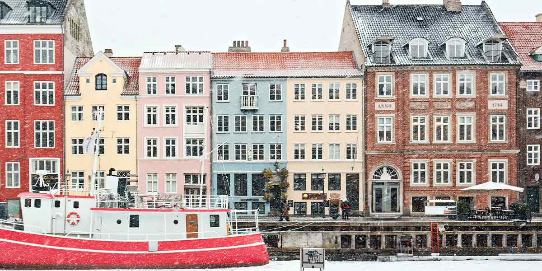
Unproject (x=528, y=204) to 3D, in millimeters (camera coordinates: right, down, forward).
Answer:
(16136, 4313, 45219)

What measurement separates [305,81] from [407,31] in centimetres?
842

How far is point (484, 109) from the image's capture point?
161ft

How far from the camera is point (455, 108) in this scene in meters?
49.2

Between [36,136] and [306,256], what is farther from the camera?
[36,136]

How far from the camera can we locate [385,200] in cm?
4897

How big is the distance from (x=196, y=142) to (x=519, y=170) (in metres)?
22.1

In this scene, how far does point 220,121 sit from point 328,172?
8.17 m

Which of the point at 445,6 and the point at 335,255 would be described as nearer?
the point at 335,255

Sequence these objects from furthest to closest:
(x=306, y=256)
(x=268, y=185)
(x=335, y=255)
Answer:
1. (x=268, y=185)
2. (x=335, y=255)
3. (x=306, y=256)

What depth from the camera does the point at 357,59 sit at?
51.2 metres

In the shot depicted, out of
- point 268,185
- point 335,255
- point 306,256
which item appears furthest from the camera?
point 268,185

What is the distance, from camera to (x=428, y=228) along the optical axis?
41344 millimetres

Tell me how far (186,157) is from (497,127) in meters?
21.3

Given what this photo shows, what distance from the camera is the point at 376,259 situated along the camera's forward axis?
1559 inches

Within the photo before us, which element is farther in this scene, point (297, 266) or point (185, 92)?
point (185, 92)

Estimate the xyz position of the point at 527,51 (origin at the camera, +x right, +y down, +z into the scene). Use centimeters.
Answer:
(1799, -588, 5069)

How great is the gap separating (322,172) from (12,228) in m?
21.3

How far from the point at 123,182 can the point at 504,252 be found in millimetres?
24942

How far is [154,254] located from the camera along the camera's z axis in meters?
35.7

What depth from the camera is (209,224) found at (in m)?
36.9

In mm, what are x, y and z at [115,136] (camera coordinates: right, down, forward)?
(-10619, 77, 49281)

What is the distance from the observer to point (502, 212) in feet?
140
